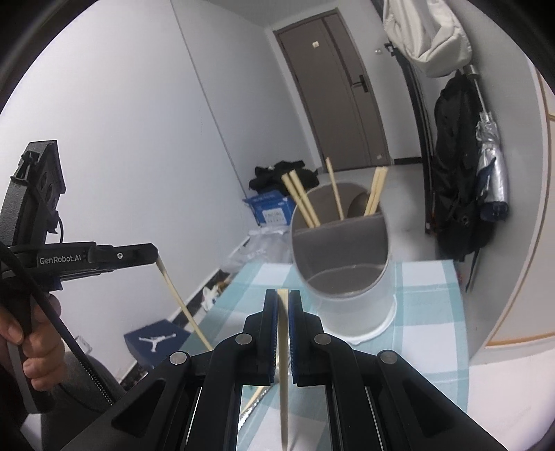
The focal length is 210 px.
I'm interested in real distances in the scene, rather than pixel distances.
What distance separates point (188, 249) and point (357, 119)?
218.0 cm

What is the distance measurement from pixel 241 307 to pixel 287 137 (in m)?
2.011

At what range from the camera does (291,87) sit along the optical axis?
2.061 meters

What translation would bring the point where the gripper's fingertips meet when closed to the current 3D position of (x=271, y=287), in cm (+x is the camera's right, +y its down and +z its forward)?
(-2.5, 5.3, 27.6)

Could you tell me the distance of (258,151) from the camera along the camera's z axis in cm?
161.1

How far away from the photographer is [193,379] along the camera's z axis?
0.062m

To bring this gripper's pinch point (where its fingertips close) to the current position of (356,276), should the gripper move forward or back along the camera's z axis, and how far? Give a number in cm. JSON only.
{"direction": "forward", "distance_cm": 8.5}

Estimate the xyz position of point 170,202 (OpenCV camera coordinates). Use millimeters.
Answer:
(-580, -197, 975)

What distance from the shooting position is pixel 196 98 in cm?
105.6

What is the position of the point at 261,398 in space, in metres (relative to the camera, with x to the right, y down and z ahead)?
(-0.029, 0.201, 0.218)

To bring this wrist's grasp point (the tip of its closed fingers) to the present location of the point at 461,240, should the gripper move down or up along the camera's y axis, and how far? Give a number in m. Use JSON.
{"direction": "up", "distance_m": 0.038}

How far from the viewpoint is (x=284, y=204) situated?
1.399m

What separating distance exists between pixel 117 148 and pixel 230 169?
77.1cm

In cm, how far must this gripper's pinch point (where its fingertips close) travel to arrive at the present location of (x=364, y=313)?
12.7

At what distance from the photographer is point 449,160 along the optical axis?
13.35 inches

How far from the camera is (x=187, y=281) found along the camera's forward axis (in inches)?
41.30

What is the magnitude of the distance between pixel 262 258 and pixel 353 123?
6.490 ft

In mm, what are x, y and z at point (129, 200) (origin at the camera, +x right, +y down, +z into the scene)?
(-707, -188, 782)

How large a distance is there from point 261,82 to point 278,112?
1.219 feet

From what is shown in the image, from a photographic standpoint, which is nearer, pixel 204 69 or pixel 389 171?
pixel 204 69

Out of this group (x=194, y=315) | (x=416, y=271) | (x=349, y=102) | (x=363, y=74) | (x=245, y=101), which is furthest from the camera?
(x=349, y=102)

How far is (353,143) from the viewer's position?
223.3cm

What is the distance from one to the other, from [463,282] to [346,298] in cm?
78.4

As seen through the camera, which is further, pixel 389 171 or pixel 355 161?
pixel 355 161

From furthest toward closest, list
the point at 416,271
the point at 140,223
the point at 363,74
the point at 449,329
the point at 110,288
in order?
the point at 363,74
the point at 140,223
the point at 110,288
the point at 416,271
the point at 449,329

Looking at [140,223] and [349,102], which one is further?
[349,102]

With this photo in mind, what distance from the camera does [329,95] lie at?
2000 millimetres
